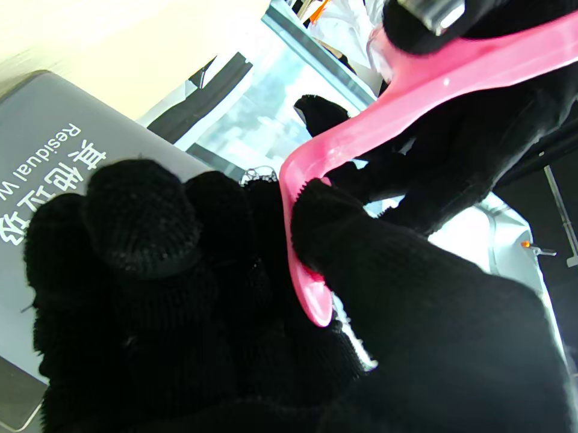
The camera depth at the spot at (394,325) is 6.6 cm.
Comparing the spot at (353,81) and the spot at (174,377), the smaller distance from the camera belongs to the spot at (174,377).
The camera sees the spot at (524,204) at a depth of 323.9 cm.
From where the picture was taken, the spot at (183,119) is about 71.7 cm away.
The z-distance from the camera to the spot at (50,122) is 24.9 cm.
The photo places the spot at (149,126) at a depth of 64.5 cm.
